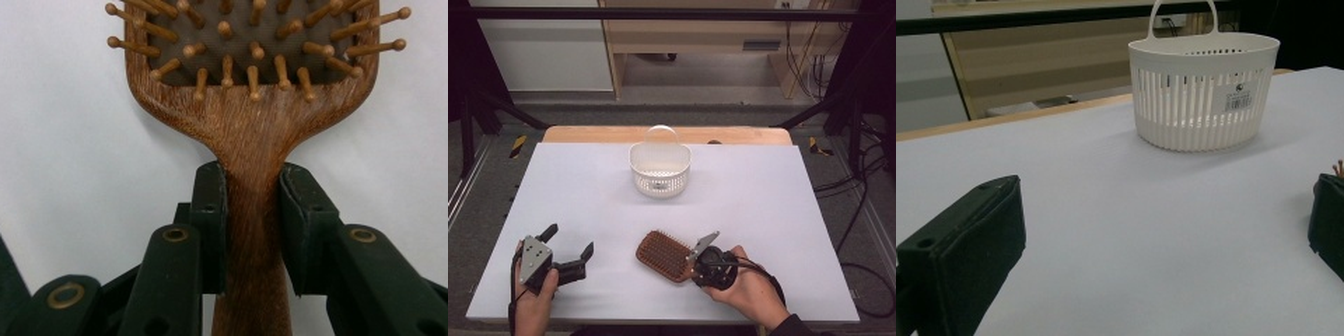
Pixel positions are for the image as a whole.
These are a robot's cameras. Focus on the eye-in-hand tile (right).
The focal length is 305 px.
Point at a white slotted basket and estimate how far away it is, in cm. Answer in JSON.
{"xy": [1203, 87], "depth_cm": 28.1}
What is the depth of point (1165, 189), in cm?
26.9
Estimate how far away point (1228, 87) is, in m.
0.28
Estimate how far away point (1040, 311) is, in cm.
17.0
